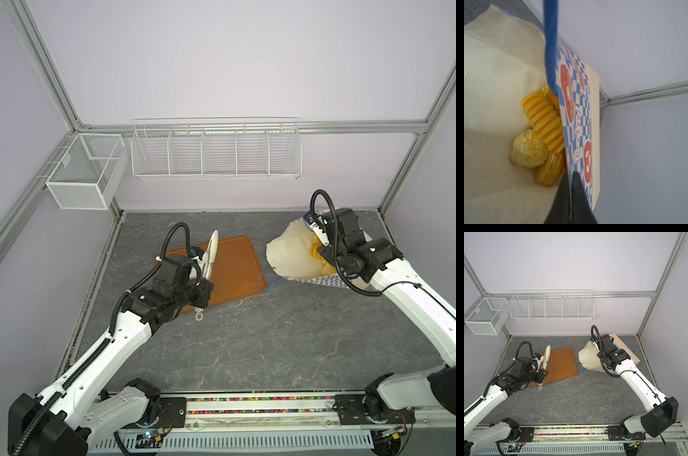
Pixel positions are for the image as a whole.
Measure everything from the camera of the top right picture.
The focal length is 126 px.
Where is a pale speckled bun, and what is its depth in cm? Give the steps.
Position in the image: (529, 152)
Endpoints: (516, 137), (538, 165)
Span in the image = √((538 - 516)² + (165 - 137)²) = 36 px
Physical span ≈ 7.8 cm
Distance = focal length × physical span / span in the image = 126 × 7.8 / 36 = 27.3 cm
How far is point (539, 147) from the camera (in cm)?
28.3
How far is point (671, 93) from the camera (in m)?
0.466
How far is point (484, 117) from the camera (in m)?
0.265
